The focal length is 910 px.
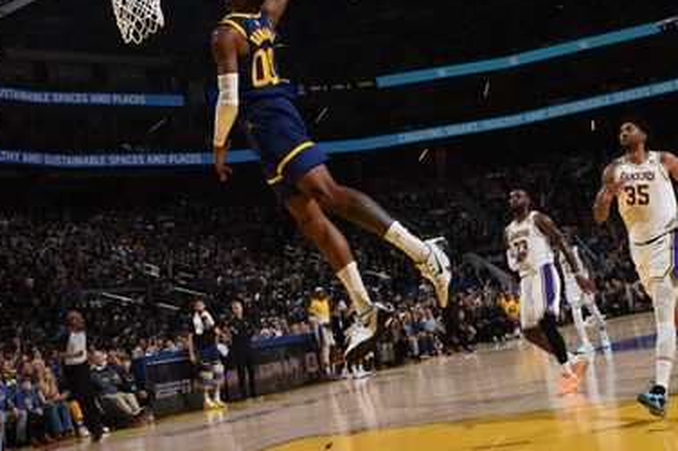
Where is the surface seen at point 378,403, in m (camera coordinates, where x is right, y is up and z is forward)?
(0.46, -2.14, 11.47)

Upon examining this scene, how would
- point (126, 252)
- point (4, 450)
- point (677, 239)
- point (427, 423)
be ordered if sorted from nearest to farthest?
1. point (677, 239)
2. point (427, 423)
3. point (4, 450)
4. point (126, 252)

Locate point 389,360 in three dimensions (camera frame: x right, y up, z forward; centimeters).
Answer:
(112, -302, 2134)

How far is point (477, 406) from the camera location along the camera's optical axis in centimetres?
916

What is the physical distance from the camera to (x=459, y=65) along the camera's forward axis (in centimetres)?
3524

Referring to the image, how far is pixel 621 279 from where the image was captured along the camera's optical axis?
2739 cm

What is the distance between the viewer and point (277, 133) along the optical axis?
514 cm

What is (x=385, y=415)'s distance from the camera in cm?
970

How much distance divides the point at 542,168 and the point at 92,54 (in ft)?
57.9

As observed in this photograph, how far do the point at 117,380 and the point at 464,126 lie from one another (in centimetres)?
2263

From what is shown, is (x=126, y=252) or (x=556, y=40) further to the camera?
(x=556, y=40)

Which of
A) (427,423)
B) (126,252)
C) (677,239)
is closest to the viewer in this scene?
(677,239)

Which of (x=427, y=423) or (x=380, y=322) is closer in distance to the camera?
(x=380, y=322)

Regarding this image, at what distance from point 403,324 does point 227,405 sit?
6329 millimetres

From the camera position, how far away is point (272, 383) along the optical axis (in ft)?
61.9

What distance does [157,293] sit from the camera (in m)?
24.4

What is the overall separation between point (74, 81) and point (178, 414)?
811 inches

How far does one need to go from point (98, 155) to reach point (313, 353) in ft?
46.4

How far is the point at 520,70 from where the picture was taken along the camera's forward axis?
38.7m

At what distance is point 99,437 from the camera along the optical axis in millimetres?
13358

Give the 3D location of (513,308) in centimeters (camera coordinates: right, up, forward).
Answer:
(417, -194, 2260)

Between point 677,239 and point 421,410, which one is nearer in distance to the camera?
point 677,239

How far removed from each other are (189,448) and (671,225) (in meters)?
5.41
